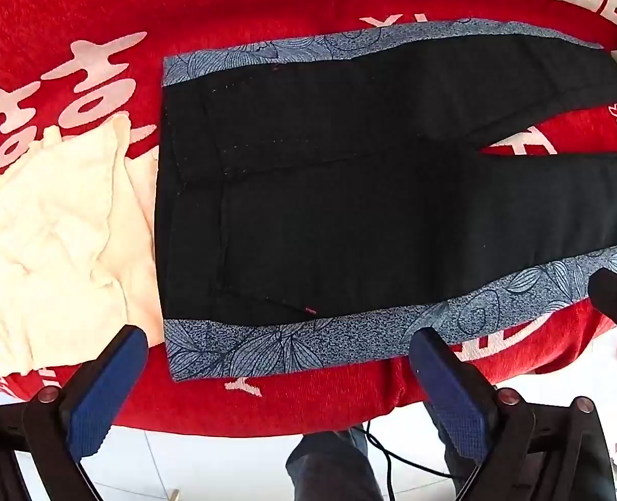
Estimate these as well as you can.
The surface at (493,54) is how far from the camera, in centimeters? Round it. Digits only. 34
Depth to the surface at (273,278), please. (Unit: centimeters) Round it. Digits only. 29
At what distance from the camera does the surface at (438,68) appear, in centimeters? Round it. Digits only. 33
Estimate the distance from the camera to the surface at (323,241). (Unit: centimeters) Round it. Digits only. 30
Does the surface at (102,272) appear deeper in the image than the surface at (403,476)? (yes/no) No
